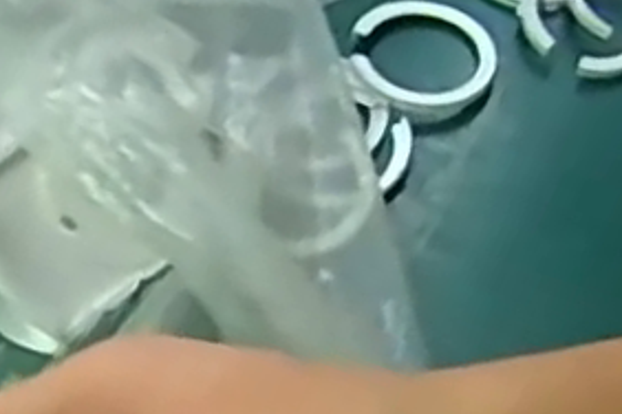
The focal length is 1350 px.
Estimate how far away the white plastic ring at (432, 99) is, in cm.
46.9
